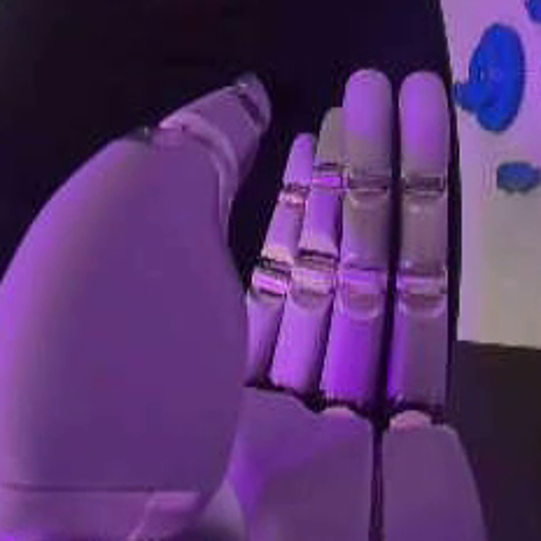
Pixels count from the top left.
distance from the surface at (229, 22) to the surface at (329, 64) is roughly 9.4 in
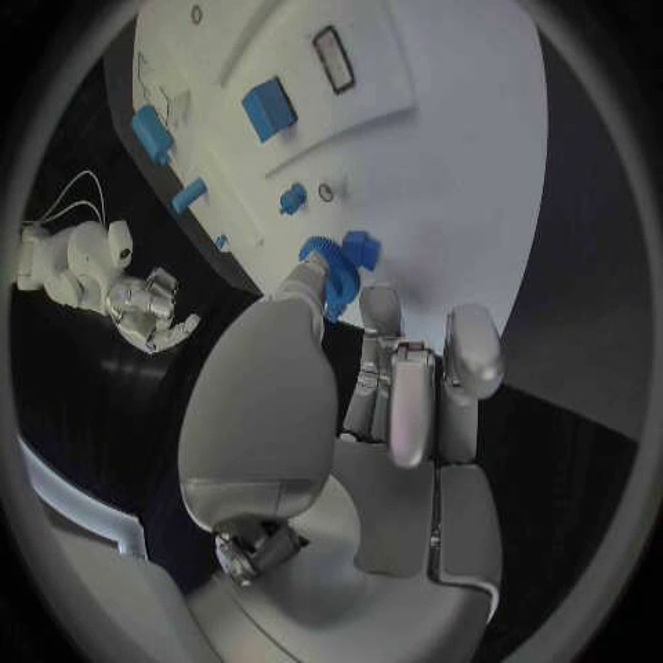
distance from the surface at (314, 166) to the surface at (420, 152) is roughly 2.6 in
